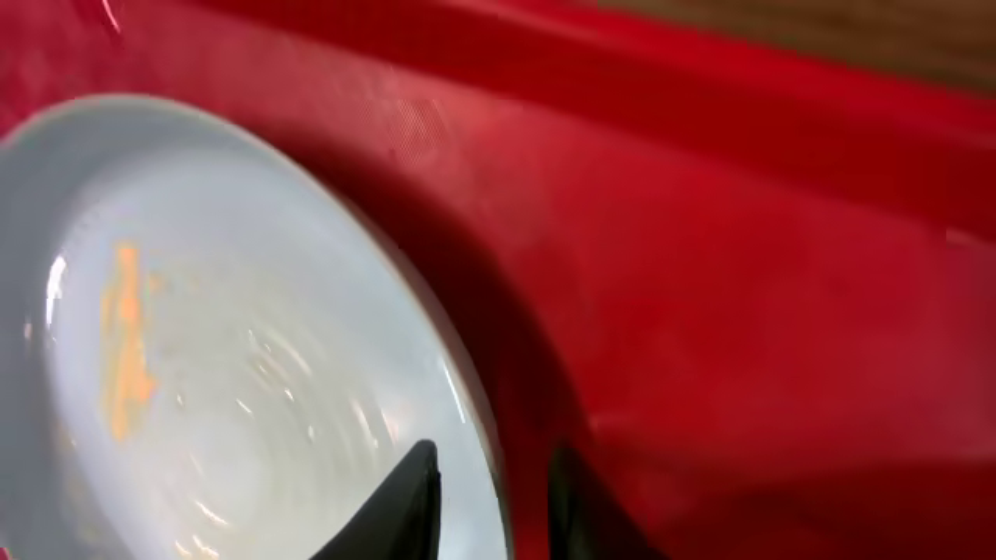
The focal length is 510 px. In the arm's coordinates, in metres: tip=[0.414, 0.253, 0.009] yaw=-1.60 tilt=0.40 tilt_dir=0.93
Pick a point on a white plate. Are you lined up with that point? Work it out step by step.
White plate: at (305, 374)
Spot straight below the gripper: (515, 426)
Offset right in the picture ≈ -0.053 m
Offset up in the picture ≈ 0.005 m
Picture right, in the arm's axes = (cos(yaw), sin(yaw)) = (cos(-1.60), sin(-1.60)) = (-0.029, -1.000)
Picture up, in the arm's axes = (-sin(yaw), cos(yaw)) = (1.000, -0.029)
Move = offset right · picture right + offset up · picture up = -0.053 · (-0.029, -1.000) + 0.005 · (1.000, -0.029) = (0.007, 0.053) m
New position = tip + move = (0.414, 0.253) + (0.007, 0.053) = (0.421, 0.306) m
Distance to move = √(0.007² + 0.053²) = 0.053 m
Lined up (within 0.02 m)? 0.053 ≥ 0.02, so no
